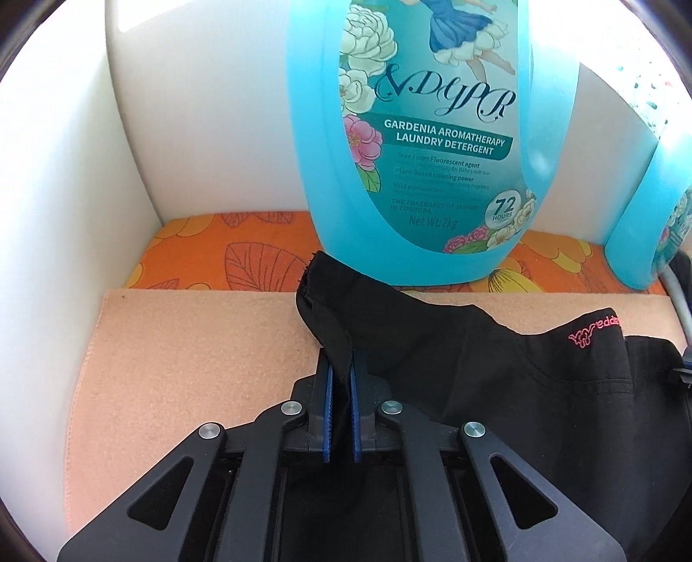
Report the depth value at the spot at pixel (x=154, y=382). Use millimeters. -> 129
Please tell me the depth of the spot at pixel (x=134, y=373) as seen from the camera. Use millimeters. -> 130
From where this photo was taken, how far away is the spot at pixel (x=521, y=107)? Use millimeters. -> 82
